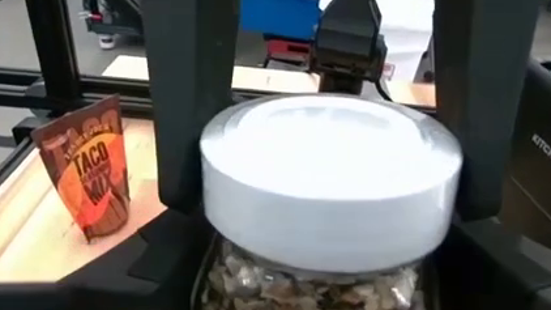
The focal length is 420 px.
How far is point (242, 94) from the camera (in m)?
0.598
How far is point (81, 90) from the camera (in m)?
0.567
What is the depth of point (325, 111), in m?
0.082
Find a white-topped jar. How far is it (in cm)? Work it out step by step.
Pixel: (330, 168)
Opposite edges: (204, 183), (457, 183)
Span in pixels = 457 − 204 = 253 px
Actual span ≈ 3.9 cm
Depth = focal length × actual span / span in pixels = 420 × 3.9 / 253 = 6.5 cm
